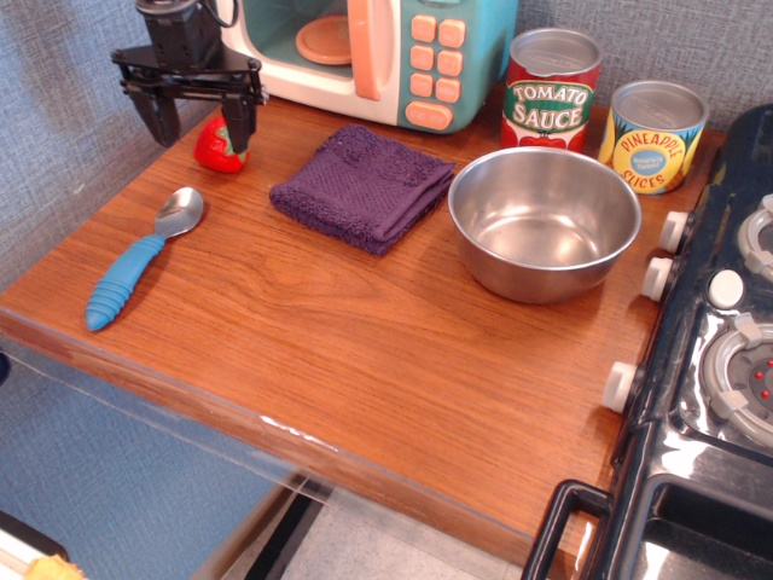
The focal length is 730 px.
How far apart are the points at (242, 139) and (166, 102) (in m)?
0.06
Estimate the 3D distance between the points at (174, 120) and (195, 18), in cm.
9.6
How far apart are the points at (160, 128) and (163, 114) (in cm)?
1.1
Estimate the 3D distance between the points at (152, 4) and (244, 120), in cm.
9.0
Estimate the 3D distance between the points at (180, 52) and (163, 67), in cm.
1.9
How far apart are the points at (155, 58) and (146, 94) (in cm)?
2.4
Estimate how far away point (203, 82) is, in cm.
49.1
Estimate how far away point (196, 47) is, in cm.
45.8
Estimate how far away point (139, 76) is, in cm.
48.8
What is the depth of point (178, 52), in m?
0.46
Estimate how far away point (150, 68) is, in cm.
47.5
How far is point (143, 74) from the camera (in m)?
0.49
